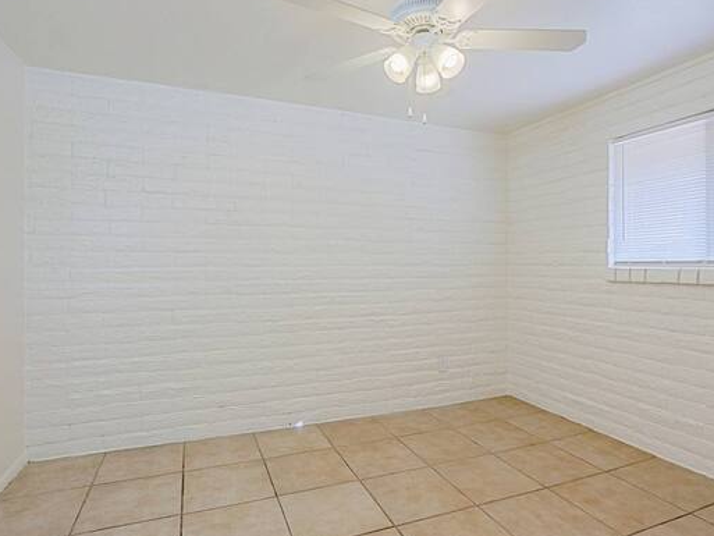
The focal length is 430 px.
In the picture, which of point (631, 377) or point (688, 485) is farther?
point (631, 377)

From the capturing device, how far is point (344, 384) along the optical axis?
327 centimetres

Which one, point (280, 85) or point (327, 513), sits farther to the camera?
point (280, 85)

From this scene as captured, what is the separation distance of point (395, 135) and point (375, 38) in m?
1.26

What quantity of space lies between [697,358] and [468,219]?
6.18 feet

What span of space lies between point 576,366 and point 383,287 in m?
1.56

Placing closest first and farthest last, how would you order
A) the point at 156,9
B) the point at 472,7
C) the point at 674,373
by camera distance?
1. the point at 472,7
2. the point at 156,9
3. the point at 674,373

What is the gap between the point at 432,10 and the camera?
1496 millimetres

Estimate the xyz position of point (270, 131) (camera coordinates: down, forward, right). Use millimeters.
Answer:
(-974, 3082, -615)

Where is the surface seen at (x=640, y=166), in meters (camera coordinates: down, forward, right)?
(-0.67, 2.77, 1.87)

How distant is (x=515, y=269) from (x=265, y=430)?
7.99ft

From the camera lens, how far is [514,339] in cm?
374

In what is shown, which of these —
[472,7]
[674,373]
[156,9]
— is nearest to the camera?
[472,7]

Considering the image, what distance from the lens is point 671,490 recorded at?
220cm

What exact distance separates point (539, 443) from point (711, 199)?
180cm

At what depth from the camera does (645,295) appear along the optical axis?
2669mm

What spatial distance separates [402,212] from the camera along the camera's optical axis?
346cm

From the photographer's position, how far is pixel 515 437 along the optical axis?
2906 mm

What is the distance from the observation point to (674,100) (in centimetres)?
249

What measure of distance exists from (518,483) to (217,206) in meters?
2.50

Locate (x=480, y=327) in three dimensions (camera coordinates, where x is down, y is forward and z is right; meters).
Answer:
(0.52, 3.72, 1.09)

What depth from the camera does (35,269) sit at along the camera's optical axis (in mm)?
2576

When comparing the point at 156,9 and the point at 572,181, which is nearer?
the point at 156,9
